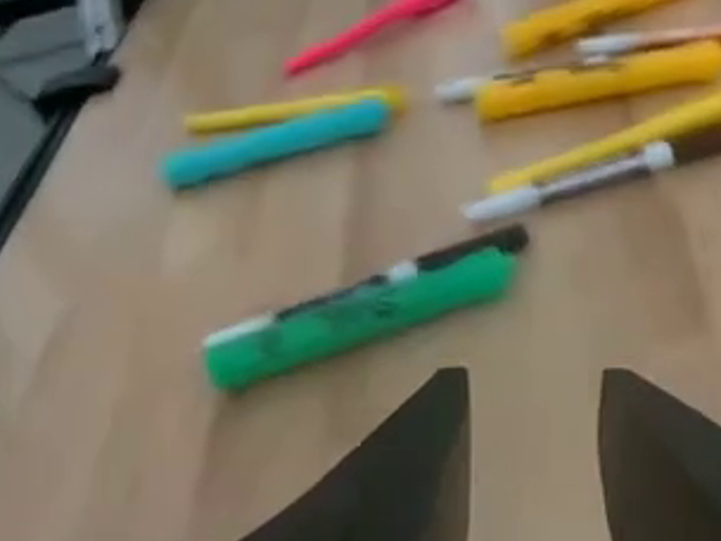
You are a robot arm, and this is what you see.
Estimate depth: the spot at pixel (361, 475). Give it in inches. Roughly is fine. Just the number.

3

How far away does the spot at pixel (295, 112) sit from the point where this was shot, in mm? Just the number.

426

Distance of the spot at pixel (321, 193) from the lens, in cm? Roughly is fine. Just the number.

38

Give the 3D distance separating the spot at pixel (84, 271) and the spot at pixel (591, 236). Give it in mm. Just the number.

245

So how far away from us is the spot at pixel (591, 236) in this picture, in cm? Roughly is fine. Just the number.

30

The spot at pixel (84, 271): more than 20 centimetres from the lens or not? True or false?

True.

